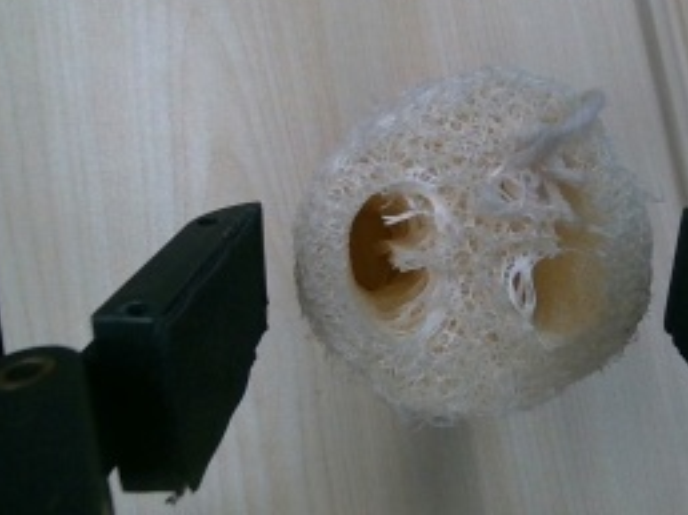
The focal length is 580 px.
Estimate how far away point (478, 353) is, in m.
0.10
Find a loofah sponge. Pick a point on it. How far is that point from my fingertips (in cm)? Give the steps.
Where the fingertips would meet: at (455, 228), depth ≈ 11.2 cm
Loofah sponge: at (470, 228), depth ≈ 10.0 cm
Ahead = object depth - fingertip depth = 10.0 - 11.2 = -1.2 cm
Right of the fingertips ≈ 0.2 cm
Down from the fingertips ≈ -0.1 cm
Total distance = √(ahead² + right² + down²) = √((-1.2)² + 0.2² + (-0.1)²) = 1.2 cm
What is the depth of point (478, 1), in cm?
18.5
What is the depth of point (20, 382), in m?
0.06
